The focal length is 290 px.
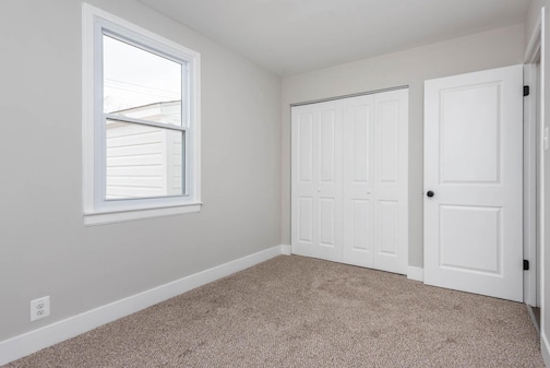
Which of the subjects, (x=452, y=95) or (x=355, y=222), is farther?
(x=355, y=222)

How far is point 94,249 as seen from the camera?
2234mm

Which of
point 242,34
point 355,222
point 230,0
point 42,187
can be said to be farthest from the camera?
point 355,222

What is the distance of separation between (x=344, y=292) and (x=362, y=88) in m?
2.26

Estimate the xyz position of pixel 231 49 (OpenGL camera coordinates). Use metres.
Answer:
(-0.46, 1.49, -3.27)

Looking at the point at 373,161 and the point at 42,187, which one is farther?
the point at 373,161

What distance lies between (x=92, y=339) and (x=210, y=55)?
260 centimetres

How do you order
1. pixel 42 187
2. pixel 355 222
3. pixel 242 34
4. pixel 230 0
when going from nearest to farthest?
pixel 42 187
pixel 230 0
pixel 242 34
pixel 355 222

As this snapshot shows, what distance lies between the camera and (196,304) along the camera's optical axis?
2.56 m

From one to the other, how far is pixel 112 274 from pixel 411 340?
2.20m

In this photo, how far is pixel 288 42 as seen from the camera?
3.01 metres

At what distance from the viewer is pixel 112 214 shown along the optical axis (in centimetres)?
232

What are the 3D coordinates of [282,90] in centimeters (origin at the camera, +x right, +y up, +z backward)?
(12, 132, -407)

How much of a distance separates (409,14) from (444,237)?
6.75ft

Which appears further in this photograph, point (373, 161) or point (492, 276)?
point (373, 161)

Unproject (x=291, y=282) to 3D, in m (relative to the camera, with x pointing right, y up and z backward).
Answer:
(0.19, -1.01, -3.00)

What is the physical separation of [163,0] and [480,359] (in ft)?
11.0

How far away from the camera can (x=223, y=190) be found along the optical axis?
3.24 m

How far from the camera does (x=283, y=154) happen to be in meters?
4.09

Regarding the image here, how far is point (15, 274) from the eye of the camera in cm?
190

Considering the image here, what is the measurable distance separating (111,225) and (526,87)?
3.56 m

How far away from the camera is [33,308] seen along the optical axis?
196cm

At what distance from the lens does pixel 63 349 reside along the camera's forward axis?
196 cm
